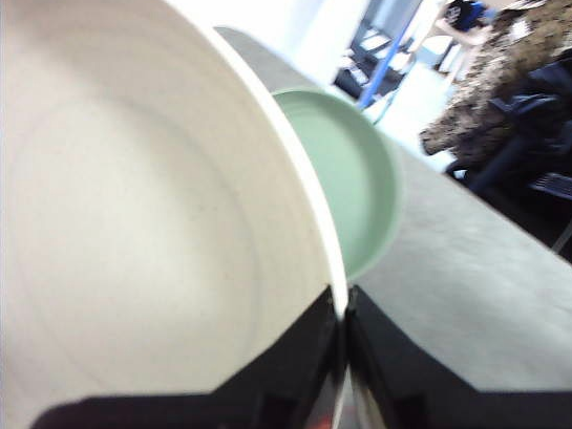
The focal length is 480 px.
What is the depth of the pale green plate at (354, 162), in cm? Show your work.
Physical size: about 16.0 cm
Edges: (321, 91), (385, 248)
Size in the image = sqrt((385 - 321)^2 + (248 - 91)^2) = 170 px
Depth = focal length * physical size / size in the image = 480 * 16.0 / 170 = 45.2 cm
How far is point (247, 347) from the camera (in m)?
0.155
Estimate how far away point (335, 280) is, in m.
0.117
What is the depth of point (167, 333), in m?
0.164
